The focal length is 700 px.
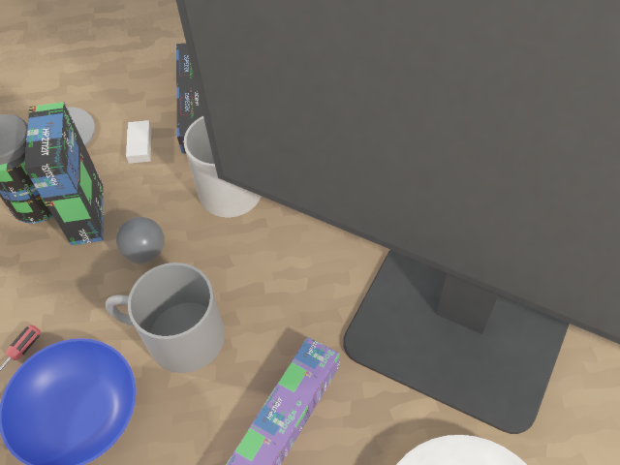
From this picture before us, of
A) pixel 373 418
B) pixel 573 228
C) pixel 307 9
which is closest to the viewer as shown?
pixel 307 9

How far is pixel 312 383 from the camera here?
0.724 m

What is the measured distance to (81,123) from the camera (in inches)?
38.43

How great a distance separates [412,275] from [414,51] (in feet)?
1.248

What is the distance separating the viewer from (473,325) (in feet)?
2.527

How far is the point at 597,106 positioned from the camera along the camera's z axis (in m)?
0.449

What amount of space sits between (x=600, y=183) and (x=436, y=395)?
32.7cm

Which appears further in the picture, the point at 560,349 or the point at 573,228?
the point at 560,349

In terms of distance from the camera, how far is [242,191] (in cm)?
85.1

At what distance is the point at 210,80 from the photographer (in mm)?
631

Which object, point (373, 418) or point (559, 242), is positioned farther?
point (373, 418)

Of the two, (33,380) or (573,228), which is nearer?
(573,228)

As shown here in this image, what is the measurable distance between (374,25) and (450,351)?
0.409 metres

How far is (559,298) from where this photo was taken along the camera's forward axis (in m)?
0.635

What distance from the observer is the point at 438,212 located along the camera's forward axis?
621mm

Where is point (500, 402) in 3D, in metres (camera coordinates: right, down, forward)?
(0.201, 0.179, 0.735)

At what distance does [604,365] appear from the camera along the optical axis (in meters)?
0.763

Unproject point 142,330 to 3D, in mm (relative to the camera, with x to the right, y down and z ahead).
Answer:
(-169, 99, 703)

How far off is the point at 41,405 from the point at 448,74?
0.556 m

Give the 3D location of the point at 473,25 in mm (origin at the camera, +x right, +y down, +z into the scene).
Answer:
(105, -132, 446)

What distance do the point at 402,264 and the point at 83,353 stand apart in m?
0.377

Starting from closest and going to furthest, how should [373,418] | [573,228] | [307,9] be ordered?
[307,9]
[573,228]
[373,418]

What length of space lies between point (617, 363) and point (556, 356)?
0.069 metres
